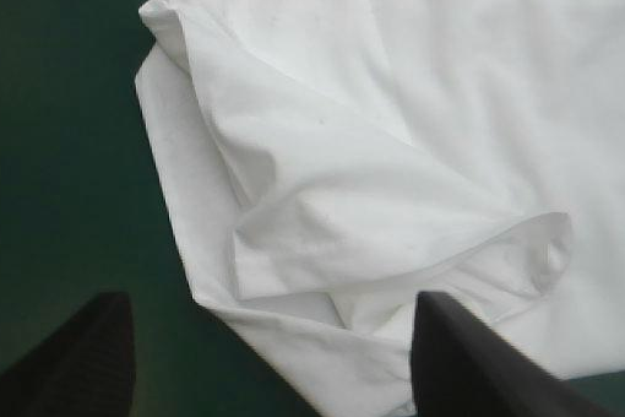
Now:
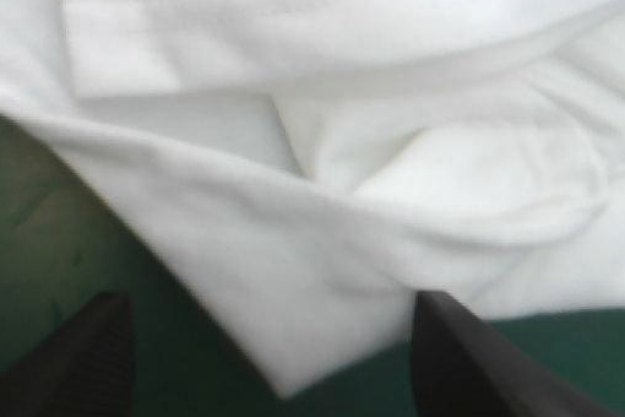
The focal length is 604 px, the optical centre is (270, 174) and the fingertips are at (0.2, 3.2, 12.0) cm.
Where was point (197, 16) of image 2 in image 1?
[294, 261]
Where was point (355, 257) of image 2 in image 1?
[374, 364]
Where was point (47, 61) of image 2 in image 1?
[222, 283]
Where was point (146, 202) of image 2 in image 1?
[274, 345]
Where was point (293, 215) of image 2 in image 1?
[344, 346]
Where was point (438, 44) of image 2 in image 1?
[397, 270]
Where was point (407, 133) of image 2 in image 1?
[394, 307]
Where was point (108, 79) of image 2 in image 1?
[255, 289]
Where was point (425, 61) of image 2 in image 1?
[393, 277]
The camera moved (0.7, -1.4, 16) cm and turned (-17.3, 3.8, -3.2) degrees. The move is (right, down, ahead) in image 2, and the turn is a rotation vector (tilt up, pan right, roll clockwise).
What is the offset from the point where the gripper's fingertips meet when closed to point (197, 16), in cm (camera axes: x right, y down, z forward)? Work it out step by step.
Same point in image 1: (294, 261)
Lens distortion: small
Corrected for the turn = (294, 261) rotated by (17.3, -3.8, 3.2) degrees = (254, 77)
Parallax in y = 77 − 16 = 61 px
Pixels from centre = 77 − 174 = -97 px
Depth = (focal length × move down − pixels from centre × move ahead) ÷ parallax = (604 × (-1.4) − (-97) × 16) ÷ 61 = (-845.6 − (-1552)) ÷ 61 = 706.4 ÷ 61 = 11.6 cm
Right of the camera = (x − centre x) × depth ÷ focal length = (197 − 270) × 11.6 ÷ 604 = -1.4 cm
Down from the camera = (y − centre y) × depth ÷ focal length = (16 − 174) × 11.6 ÷ 604 = -3.0 cm
From the fingertips = (right, down, depth) − fingertips = (-1.4, -3.0, 11.6) − (0.2, 3.2, 12.0) = (-1.6, -6.2, -0.4) cm
Would the fingertips close on that exact spot? no
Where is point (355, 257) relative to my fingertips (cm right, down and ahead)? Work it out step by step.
Same point in image 1: (374, 364)
Lens distortion: small
Corrected for the turn = (374, 364) rotated by (17.3, -3.8, 3.2) degrees = (324, 179)
Parallax in y = 179 − 257 = -78 px
Pixels from centre = 179 − 174 = 5 px
Depth = (focal length × move down − pixels from centre × move ahead) ÷ parallax = (604 × (-1.4) − 5 × 16) ÷ (-78) = (-845.6 − 80) ÷ (-78) = -925.6 ÷ (-78) = 11.9 cm
Right of the camera = (x − centre x) × depth ÷ focal length = (355 − 270) × 11.9 ÷ 604 = 1.7 cm
Down from the camera = (y − centre y) × depth ÷ focal length = (257 − 174) × 11.9 ÷ 604 = 1.6 cm
From the fingertips = (right, down, depth) − fingertips = (1.7, 1.6, 11.9) − (0.2, 3.2, 12.0) = (1.5, -1.6, -0.1) cm
Would the fingertips close on that exact spot? maybe
